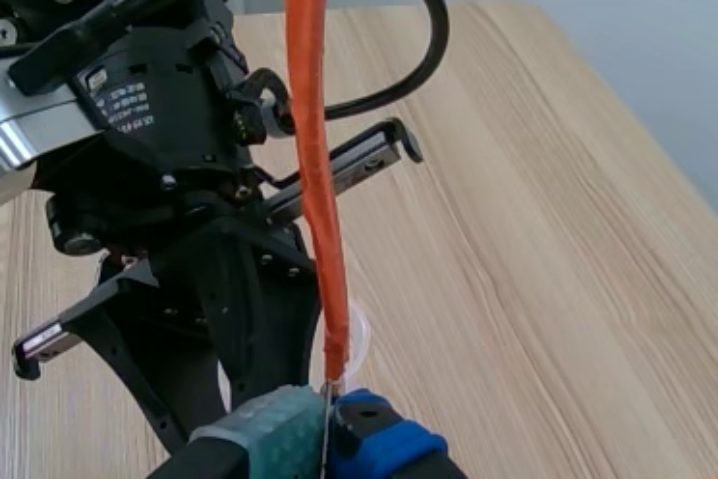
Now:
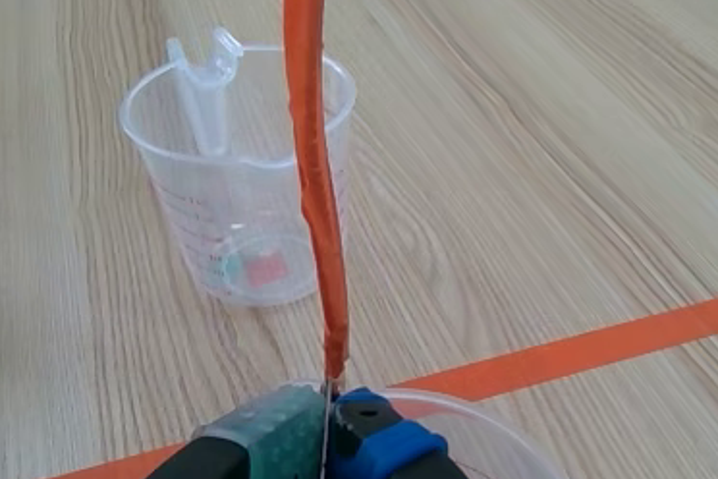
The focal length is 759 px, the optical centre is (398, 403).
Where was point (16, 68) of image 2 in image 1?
hidden
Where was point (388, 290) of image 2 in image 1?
hidden
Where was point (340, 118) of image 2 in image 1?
[354, 369]
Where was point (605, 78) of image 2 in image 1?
[577, 266]
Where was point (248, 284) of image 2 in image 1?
hidden
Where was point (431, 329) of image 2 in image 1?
out of view
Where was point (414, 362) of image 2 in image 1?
out of view
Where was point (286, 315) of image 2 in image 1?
out of view
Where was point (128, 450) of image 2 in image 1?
out of view
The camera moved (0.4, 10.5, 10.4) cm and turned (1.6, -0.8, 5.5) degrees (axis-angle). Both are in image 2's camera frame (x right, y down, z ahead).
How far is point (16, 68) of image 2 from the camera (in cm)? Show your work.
Same point in image 1: hidden, so can't triangulate
Depth by eye ≈ 50.9 cm
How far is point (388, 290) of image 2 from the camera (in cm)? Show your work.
Same point in image 1: hidden, so can't triangulate
Depth by eye ≈ 35.5 cm
